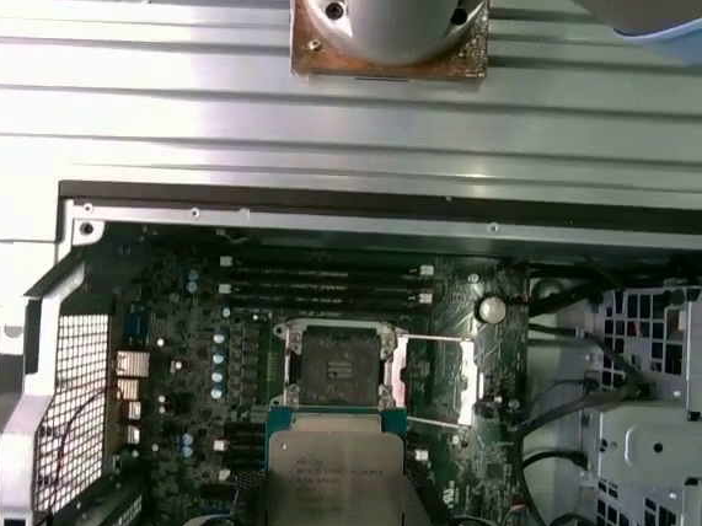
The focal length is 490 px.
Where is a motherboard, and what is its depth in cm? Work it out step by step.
Pixel: (236, 329)
Edge pixels: (117, 377), (524, 377)
Size in the image = 524 - 117 = 407 px
Actual size ≈ 30.2 cm
Depth = focal length · actual size / size in the image = 490 · 30.2 / 407 = 36.4 cm
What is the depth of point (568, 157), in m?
0.40
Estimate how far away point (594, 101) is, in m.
0.40
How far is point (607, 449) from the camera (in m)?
0.29
